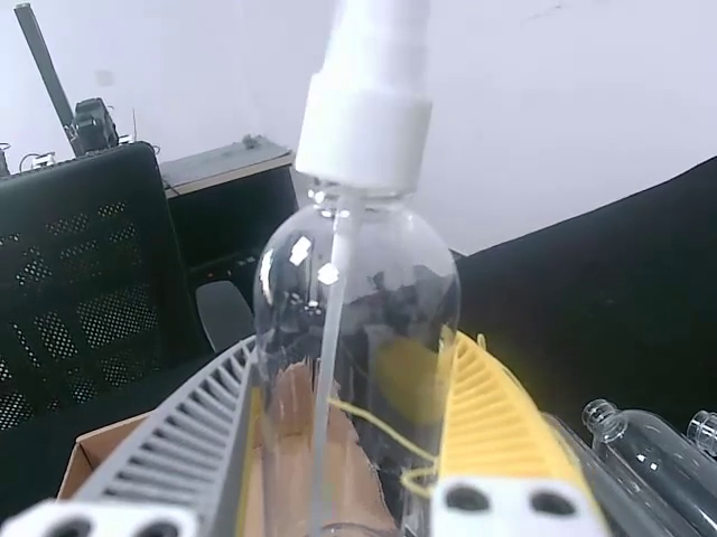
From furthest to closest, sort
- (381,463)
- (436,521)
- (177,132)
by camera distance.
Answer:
(177,132) → (381,463) → (436,521)

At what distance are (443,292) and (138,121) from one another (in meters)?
1.738

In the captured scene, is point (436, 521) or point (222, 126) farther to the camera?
point (222, 126)

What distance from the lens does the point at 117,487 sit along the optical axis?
0.253ft

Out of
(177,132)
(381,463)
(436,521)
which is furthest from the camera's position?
(177,132)

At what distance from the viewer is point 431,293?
9.5 cm

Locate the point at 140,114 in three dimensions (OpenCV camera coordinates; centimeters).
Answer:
(-65.2, -46.8, 162.7)

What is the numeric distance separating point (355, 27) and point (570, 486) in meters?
0.080

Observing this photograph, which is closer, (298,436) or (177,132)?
(298,436)

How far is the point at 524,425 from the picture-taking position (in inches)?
3.57

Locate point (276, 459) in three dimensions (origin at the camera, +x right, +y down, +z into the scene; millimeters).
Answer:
(-14, 40, 103)

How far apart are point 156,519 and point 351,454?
3.8 cm

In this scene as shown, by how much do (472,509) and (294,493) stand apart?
41 mm

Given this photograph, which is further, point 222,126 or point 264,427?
point 222,126

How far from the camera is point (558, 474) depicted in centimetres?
8.0

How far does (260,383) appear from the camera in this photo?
10.5 cm

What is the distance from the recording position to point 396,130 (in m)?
0.086

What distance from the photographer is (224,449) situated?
0.290ft

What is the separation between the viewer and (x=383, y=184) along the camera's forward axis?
0.087 metres

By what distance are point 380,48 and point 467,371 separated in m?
0.065

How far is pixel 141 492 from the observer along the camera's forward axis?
7.8 centimetres

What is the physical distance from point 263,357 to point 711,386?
0.356 meters

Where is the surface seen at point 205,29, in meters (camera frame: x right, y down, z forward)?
(-0.442, -0.734, 1.616)
